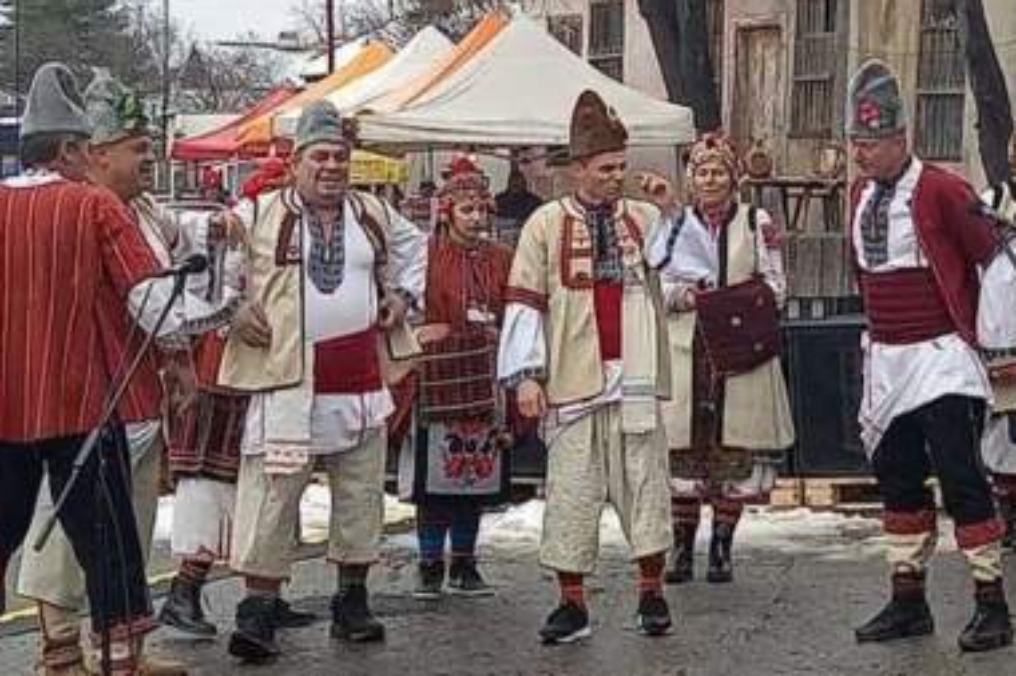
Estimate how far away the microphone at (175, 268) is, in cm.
670.5
